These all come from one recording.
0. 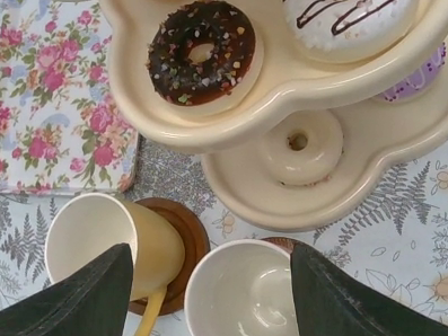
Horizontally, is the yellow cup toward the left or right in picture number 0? Left
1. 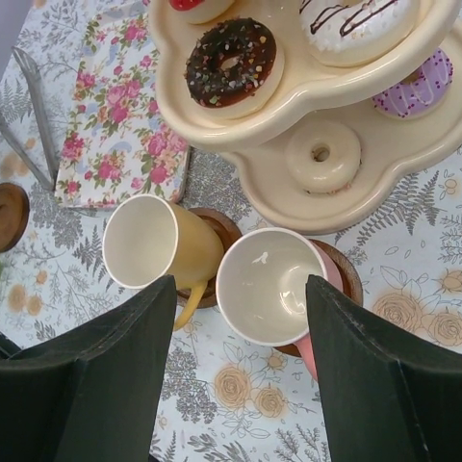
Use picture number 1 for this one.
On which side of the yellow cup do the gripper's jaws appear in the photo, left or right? Right
